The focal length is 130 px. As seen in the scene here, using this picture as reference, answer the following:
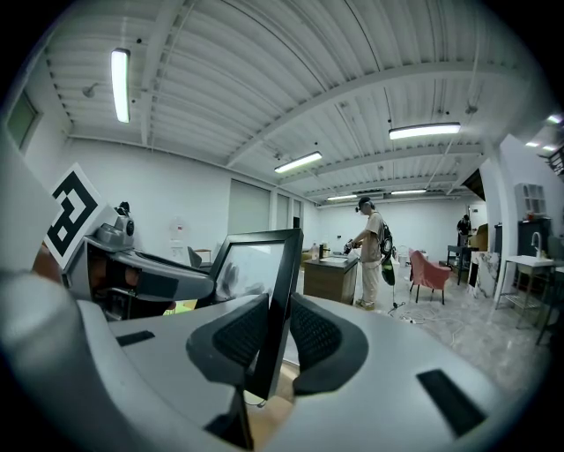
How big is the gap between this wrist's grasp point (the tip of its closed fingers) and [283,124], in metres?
2.203

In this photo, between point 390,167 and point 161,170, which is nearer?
point 161,170

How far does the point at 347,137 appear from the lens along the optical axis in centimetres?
203.1

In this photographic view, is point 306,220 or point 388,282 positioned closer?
point 388,282

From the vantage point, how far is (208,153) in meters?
2.581

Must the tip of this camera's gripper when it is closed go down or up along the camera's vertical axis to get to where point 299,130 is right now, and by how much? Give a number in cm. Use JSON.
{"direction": "up", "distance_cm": 180.2}

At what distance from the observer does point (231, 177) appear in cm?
327.9

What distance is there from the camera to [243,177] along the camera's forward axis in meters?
3.556

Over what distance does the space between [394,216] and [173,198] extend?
648.8cm

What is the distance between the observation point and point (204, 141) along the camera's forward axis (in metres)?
2.172

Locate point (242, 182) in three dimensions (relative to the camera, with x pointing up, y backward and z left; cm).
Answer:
(136.3, -359.2, 108.0)

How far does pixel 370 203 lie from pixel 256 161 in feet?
8.917

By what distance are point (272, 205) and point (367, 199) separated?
3104 mm

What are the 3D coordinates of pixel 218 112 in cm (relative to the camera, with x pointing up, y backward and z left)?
(180.3, -153.6, 94.5)

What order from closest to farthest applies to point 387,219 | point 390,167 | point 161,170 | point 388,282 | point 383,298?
point 388,282 → point 383,298 → point 161,170 → point 390,167 → point 387,219

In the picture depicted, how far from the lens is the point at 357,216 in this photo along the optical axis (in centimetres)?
464.6

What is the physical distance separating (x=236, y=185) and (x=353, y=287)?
3557 millimetres

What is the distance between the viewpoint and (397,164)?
2.560 m

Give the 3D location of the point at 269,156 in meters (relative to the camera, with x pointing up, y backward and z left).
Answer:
(1.728, -2.890, 0.270)

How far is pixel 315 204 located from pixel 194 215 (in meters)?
4.474

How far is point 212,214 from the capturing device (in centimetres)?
291.2

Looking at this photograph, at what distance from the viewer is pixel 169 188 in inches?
86.12

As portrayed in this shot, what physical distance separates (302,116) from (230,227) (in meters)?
2.890

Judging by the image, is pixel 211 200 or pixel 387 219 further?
pixel 387 219

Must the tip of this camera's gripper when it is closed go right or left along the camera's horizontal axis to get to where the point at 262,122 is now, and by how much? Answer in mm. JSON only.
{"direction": "left", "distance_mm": 297}

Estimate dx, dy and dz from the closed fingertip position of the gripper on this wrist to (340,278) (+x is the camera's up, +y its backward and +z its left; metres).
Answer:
(-0.421, -1.091, -0.594)

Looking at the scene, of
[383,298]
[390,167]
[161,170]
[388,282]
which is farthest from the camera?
[390,167]
